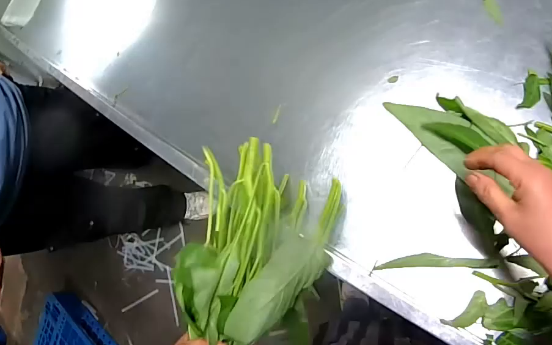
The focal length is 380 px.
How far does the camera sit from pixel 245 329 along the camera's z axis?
0.360m

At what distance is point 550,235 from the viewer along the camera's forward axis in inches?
9.48

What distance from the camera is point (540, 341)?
38.0cm

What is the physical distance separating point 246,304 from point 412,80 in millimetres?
344

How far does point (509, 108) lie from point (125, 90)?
62.0 cm

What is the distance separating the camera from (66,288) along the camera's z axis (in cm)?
161.0

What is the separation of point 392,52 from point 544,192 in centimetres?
30.2

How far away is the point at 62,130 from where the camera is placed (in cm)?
78.6

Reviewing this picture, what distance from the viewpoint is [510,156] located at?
27.8 cm

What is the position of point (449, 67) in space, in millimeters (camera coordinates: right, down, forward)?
(226, -143, 451)

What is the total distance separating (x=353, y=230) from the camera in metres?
0.461

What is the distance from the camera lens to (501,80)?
427 mm

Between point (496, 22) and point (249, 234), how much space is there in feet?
1.465

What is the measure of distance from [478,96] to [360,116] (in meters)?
0.159

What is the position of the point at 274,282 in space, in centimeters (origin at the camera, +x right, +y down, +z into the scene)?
(-0.2, 11.0, 36.8)

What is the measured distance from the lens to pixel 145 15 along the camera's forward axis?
65.8cm

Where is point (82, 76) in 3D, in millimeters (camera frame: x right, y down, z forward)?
(-402, -202, 688)
